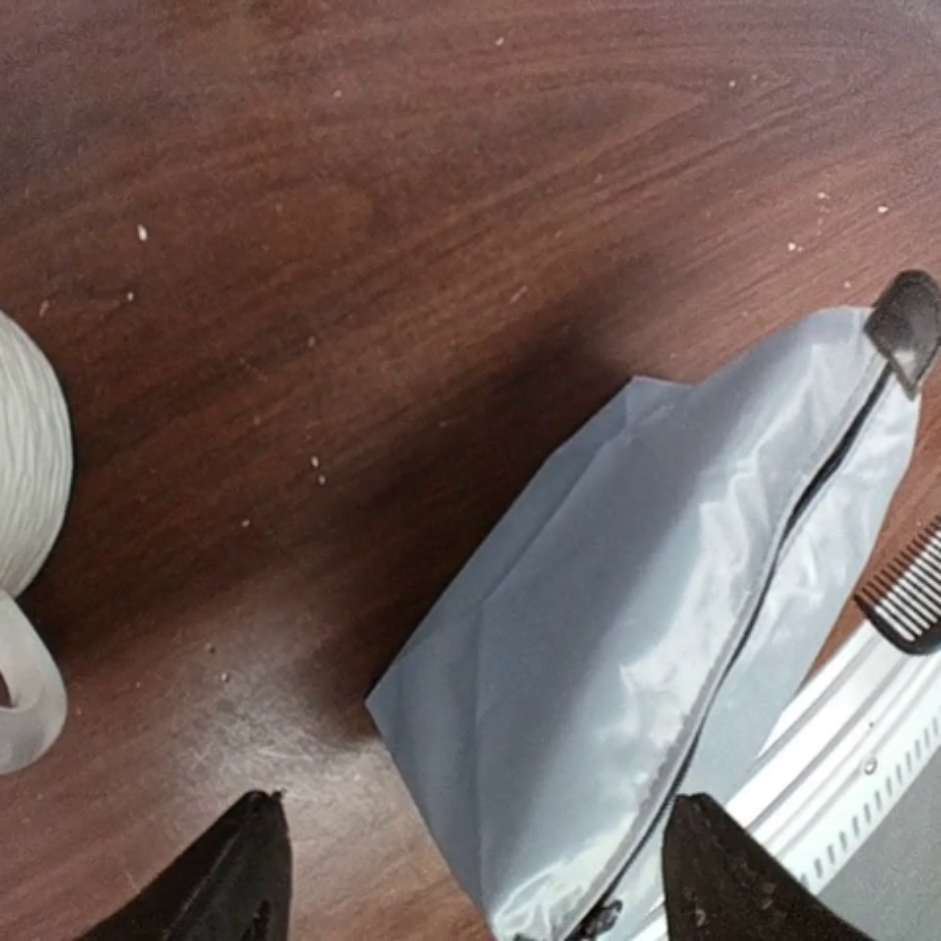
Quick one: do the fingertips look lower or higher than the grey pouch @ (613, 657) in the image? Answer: lower
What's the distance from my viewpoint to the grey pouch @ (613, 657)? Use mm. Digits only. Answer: 134
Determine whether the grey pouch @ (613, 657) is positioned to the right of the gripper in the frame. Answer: yes
